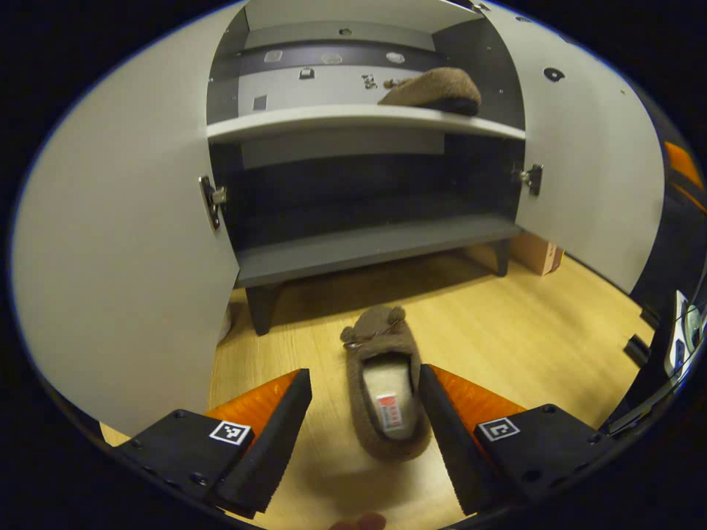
[request] Work out how much farther the spot at column 258, row 302 lies from the camera than the spot at column 465, row 426 does. Use m.
[reply] 0.252 m
[request] Of the spot at column 360, row 106 and the spot at column 509, row 171, which is a longer way from the camera?
[reply] The spot at column 509, row 171
[request] camera distance: the spot at column 227, row 336 less than the spot at column 280, row 138?
[reply] Yes
[request] depth of the spot at column 555, row 236
Use m.
[reply] 0.264 m
